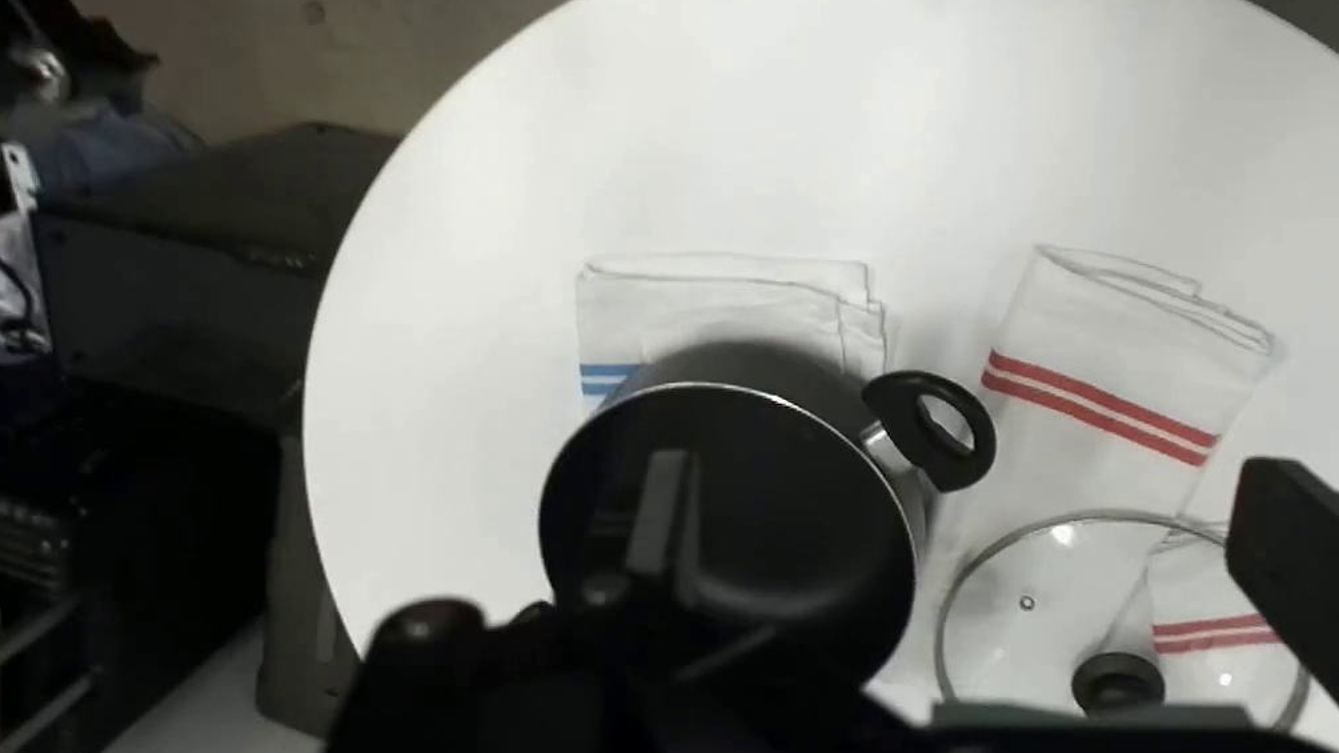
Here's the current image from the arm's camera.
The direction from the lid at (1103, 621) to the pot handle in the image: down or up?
up
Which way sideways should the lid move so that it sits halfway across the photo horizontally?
left
